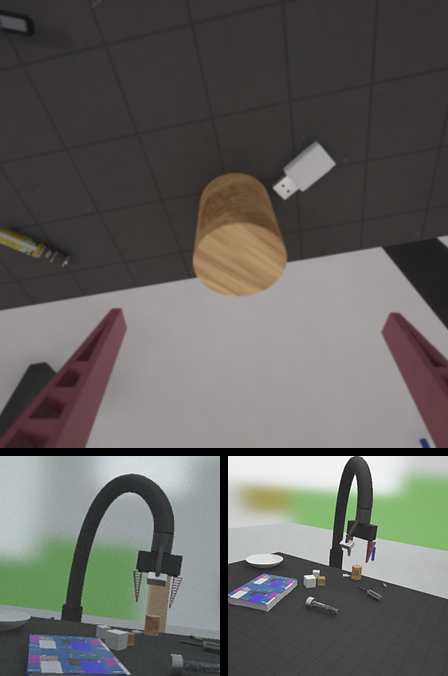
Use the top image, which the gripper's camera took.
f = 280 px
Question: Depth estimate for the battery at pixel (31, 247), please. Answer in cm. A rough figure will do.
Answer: about 20 cm

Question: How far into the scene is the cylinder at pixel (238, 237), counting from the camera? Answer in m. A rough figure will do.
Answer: about 0.13 m

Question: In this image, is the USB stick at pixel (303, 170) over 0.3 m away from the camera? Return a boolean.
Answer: false

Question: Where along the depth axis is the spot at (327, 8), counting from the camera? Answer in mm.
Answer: about 133 mm

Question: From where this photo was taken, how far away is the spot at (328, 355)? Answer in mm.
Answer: about 1383 mm

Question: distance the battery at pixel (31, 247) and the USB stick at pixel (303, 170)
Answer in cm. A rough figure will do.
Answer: about 19 cm

